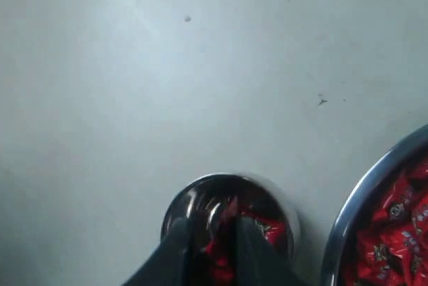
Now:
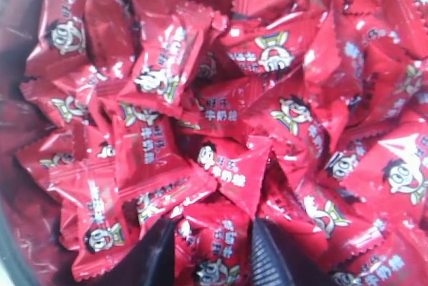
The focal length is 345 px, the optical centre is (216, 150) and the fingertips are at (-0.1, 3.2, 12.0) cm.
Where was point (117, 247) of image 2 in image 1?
out of view
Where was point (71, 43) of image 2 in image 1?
[398, 215]
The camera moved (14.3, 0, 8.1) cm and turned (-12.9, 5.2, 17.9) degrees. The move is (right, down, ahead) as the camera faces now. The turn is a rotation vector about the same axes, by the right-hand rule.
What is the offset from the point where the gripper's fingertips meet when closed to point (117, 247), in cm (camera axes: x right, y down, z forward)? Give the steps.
Match in image 1: out of view, so can't triangulate
Depth by eye: about 13.5 cm
Right of the camera = (x - centre x) * depth / focal length = (117 - 216) * 13.5 / 345 = -3.9 cm
Down from the camera = (y - centre y) * depth / focal length = (247 - 150) * 13.5 / 345 = 3.8 cm
From the fingertips = (right, down, depth) - fingertips = (-3.9, 3.8, 13.5) - (-0.1, 3.2, 12.0) = (-3.8, 0.6, 1.5) cm
Between the fingers? maybe
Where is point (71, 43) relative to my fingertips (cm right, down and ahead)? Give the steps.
Match in image 1: (398, 215)
Lens distortion: small
Corrected for the turn = (398, 215) rotated by (12.9, -5.2, -17.9) degrees = (359, 85)
Disparity in x = 359 - 71 = 288 px
Pixels from centre = 359 - 216 = 143 px
Depth = (focal length * move right - pixels from centre * move ahead) / disparity = (345 * 14.3 - 143 * 8.1) / 288 = (4933.5 - 1158.3) / 288 = 3775.2 / 288 = 13.1 cm
Right of the camera = (x - centre x) * depth / focal length = (71 - 216) * 13.1 / 345 = -5.5 cm
Down from the camera = (y - centre y) * depth / focal length = (43 - 150) * 13.1 / 345 = -4.1 cm
From the fingertips = (right, down, depth) - fingertips = (-5.5, -4.1, 13.1) - (-0.1, 3.2, 12.0) = (-5.4, -7.3, 1.1) cm
Between the fingers? no
